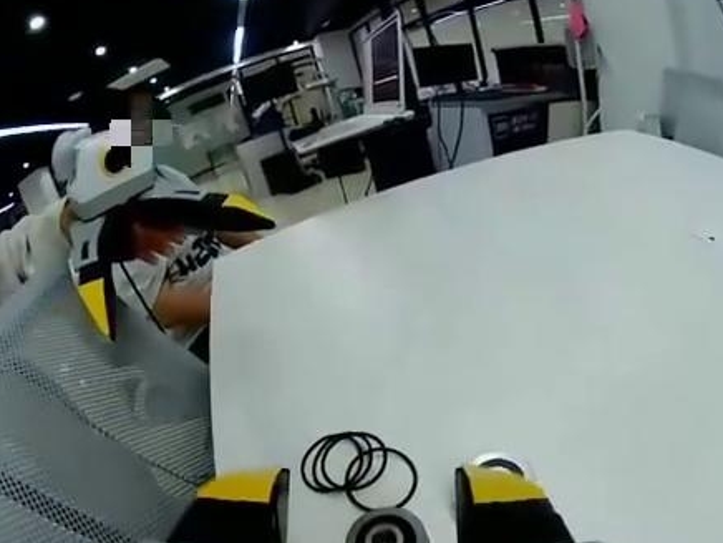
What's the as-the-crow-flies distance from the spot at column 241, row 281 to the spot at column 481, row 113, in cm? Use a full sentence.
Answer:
The Euclidean distance from the spot at column 241, row 281 to the spot at column 481, row 113 measures 191.3 cm.
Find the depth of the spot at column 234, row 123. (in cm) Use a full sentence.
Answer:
In camera coordinates, the spot at column 234, row 123 has a depth of 464.8 cm.
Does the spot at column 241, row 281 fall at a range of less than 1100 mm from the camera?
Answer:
yes
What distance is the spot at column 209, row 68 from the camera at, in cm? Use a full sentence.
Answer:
Along the camera's viewing axis, the spot at column 209, row 68 is 434.7 cm out.
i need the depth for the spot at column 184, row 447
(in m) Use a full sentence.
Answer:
The spot at column 184, row 447 lies at roughly 0.234 m from the camera.
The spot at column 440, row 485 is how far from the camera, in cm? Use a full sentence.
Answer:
Along the camera's viewing axis, the spot at column 440, row 485 is 17.0 cm out.
